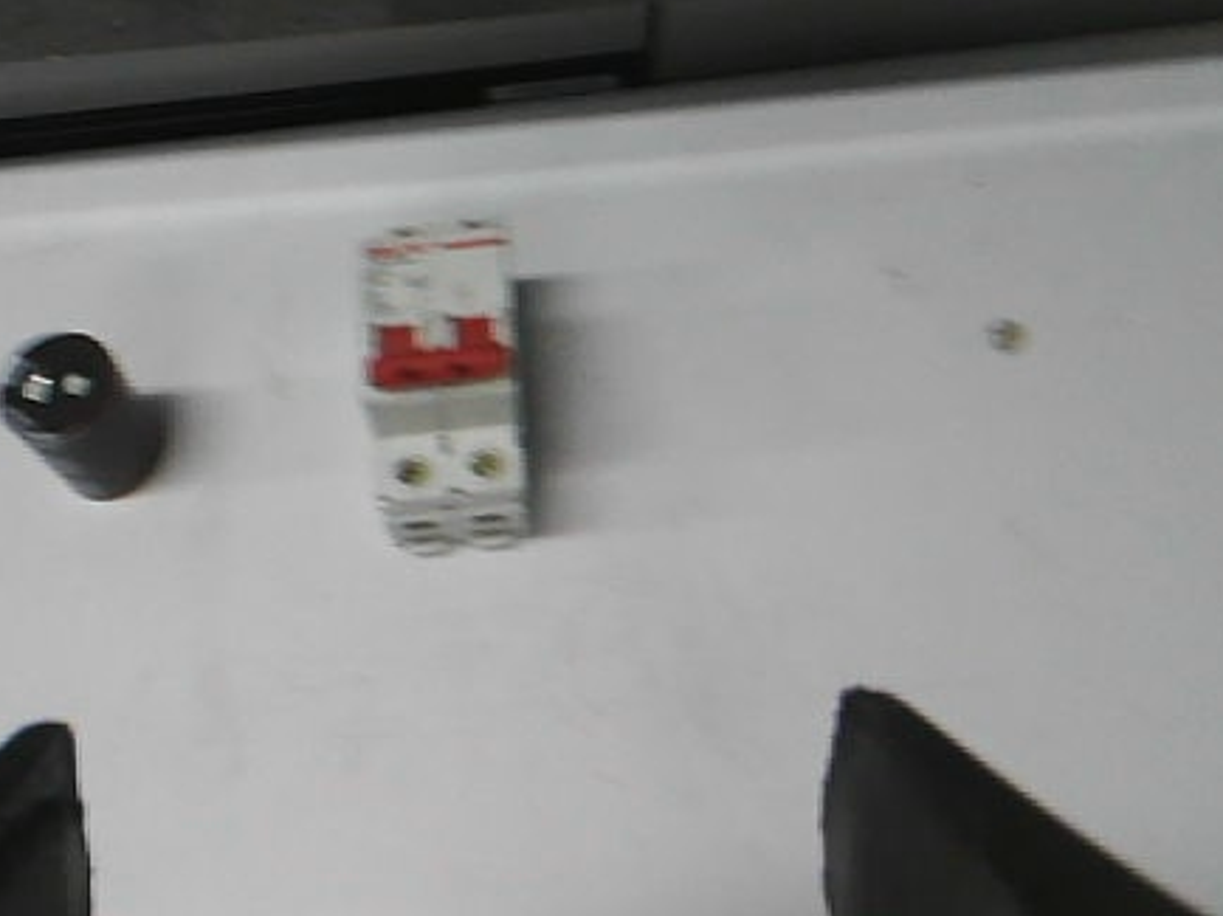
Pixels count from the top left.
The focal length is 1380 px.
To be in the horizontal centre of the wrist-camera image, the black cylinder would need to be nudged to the right.
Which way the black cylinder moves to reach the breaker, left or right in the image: right.
